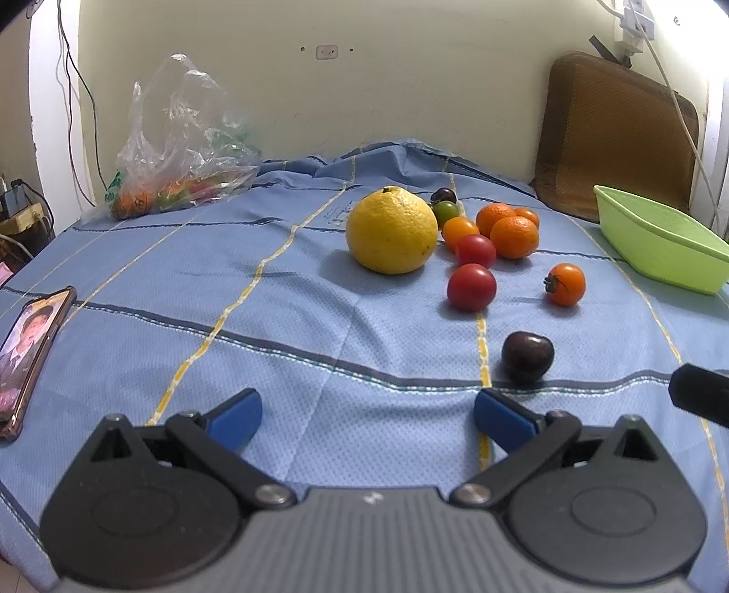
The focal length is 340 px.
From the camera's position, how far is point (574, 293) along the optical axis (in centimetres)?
20.5

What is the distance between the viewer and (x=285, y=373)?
0.168 metres

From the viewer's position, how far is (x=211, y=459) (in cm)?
6.9

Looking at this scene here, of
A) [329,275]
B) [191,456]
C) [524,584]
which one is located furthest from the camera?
[329,275]

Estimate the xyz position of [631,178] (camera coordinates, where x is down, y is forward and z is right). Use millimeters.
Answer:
(-247, 450, 473)

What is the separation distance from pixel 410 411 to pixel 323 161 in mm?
481

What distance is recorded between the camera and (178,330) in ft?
0.633

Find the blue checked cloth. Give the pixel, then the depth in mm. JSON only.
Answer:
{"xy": [281, 328], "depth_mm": 195}

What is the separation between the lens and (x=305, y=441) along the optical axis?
0.139 metres

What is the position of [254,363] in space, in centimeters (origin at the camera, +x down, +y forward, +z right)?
(2.7, 17.3, -6.3)

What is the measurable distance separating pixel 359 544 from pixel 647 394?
18.8 cm

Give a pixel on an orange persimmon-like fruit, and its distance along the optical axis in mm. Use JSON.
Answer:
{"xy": [564, 283], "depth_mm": 205}

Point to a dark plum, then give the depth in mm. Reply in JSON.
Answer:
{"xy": [527, 356], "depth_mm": 154}

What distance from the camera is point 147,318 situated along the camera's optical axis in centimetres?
20.2

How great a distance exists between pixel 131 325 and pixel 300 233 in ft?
0.552

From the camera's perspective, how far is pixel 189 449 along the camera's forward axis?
0.072 metres

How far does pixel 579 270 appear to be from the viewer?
207 millimetres

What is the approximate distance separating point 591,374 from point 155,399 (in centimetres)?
24.0

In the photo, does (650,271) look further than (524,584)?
Yes

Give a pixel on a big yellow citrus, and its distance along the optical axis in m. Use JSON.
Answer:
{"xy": [391, 229], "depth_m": 0.218}

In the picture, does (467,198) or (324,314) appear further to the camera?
(467,198)

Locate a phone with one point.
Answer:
[28,356]

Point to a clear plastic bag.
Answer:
[181, 150]
